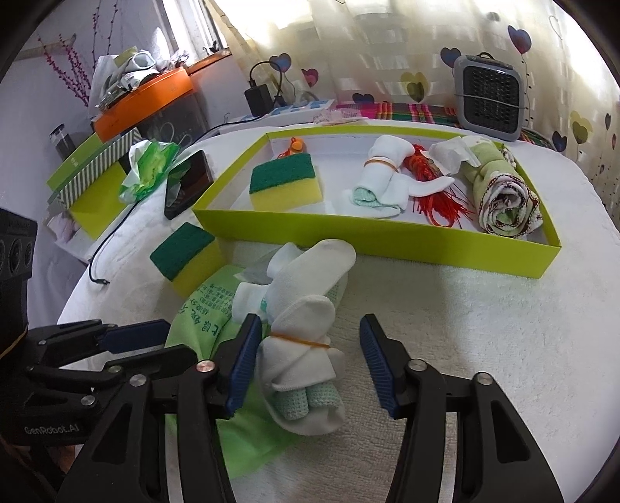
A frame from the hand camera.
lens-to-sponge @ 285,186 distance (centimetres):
18.4
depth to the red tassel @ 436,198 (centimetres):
16.2
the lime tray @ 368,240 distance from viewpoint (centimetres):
14.3
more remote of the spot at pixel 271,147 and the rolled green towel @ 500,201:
spot at pixel 271,147
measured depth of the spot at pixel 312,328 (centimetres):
10.4
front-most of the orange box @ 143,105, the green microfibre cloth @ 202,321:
green microfibre cloth
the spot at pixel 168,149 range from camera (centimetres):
36.3
